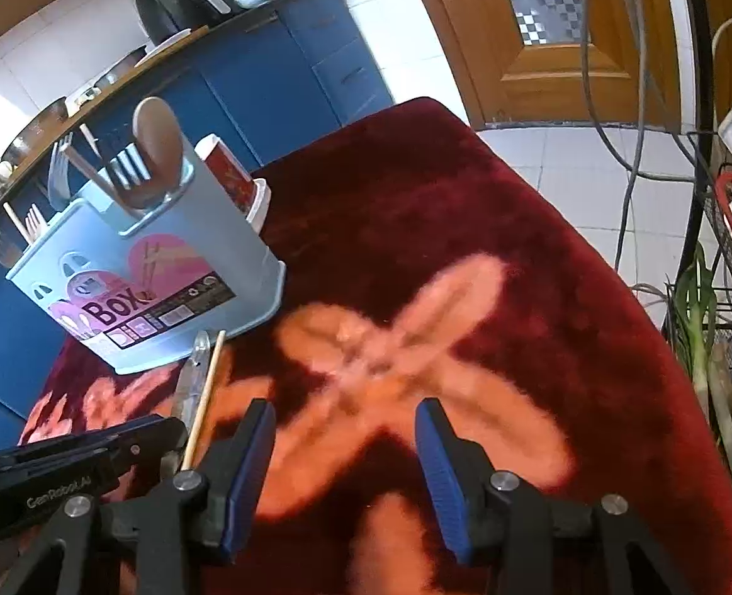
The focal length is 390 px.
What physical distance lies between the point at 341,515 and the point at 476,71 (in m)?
1.513

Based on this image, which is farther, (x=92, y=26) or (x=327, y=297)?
(x=92, y=26)

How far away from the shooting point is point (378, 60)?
53.88 inches

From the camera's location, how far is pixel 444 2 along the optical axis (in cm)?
105.4

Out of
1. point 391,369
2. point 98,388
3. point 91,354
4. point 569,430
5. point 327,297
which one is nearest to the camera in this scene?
point 569,430

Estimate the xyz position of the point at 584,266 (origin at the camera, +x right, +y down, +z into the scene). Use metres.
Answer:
(0.114, -0.017, 0.178)

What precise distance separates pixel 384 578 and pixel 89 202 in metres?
0.236

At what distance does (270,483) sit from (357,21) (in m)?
1.600

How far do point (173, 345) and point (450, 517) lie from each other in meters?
0.249

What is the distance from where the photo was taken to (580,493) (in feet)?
0.344

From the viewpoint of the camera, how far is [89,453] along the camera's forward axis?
0.391 feet

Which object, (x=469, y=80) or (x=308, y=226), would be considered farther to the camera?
(x=469, y=80)

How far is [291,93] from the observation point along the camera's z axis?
1.035 m

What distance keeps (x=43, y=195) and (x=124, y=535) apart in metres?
0.778

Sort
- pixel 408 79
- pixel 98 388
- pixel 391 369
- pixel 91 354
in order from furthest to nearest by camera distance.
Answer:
pixel 408 79 → pixel 91 354 → pixel 98 388 → pixel 391 369

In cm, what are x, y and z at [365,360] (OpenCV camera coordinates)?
(0.0, 3.2, 19.5)

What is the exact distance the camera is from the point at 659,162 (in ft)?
3.078

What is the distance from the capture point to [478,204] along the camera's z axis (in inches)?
9.62

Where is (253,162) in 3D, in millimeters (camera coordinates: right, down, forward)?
(-297, -363, 961)

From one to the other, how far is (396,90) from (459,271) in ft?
4.967

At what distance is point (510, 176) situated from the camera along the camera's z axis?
25.3 centimetres

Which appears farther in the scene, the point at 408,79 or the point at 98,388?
the point at 408,79

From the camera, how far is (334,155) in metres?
0.396
